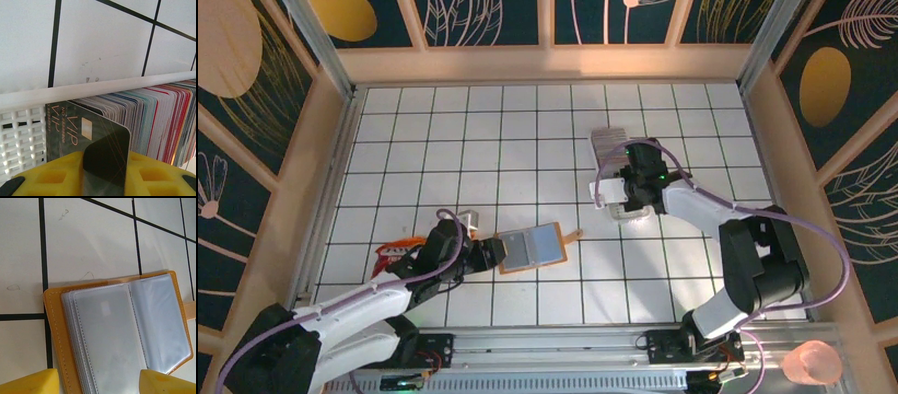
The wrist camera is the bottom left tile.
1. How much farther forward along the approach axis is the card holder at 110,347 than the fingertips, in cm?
~4.4 centimetres
